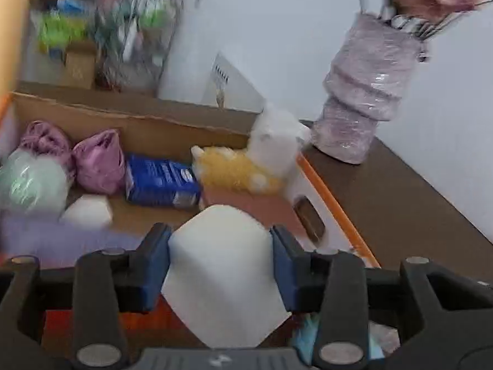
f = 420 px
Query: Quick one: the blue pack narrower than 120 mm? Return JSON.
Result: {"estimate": true}
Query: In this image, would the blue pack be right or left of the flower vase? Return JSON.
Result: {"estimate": "left"}
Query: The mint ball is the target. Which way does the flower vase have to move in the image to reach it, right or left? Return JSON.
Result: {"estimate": "left"}
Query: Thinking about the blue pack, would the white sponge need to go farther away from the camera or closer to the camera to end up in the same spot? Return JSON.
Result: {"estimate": "farther"}
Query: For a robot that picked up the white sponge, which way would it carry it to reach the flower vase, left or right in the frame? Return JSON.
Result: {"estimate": "right"}
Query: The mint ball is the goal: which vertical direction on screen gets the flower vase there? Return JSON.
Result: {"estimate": "down"}
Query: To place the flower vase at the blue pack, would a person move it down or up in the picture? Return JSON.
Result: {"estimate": "down"}
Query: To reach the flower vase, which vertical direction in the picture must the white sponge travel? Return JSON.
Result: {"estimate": "up"}
